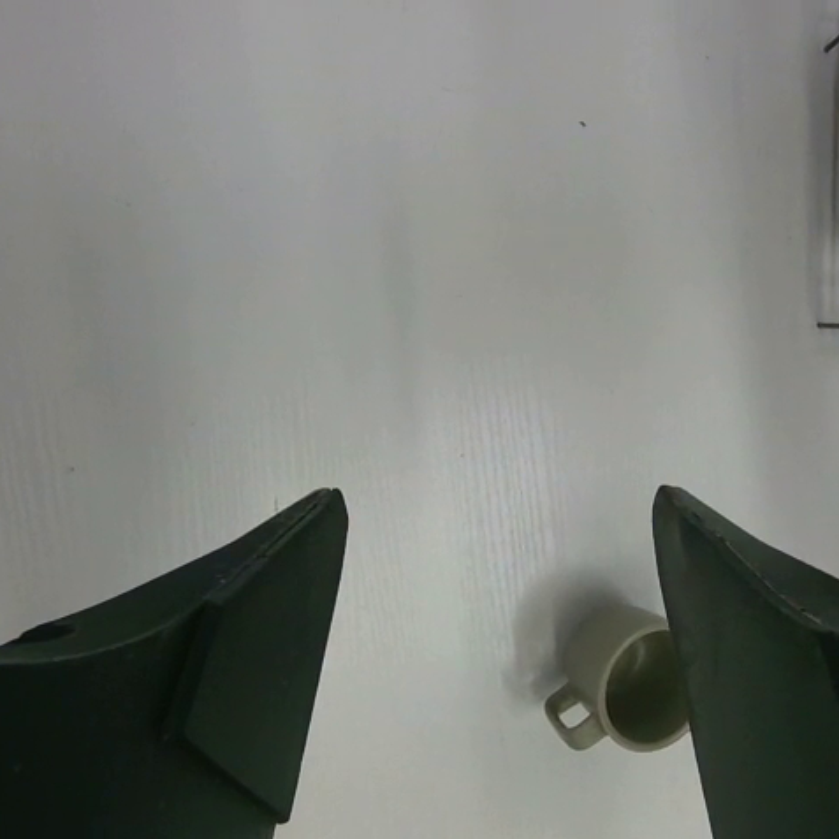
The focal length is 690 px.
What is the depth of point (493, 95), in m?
0.354
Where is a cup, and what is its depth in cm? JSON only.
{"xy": [637, 681], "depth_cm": 38.7}
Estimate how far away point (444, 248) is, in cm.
34.8
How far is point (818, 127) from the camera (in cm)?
43.4
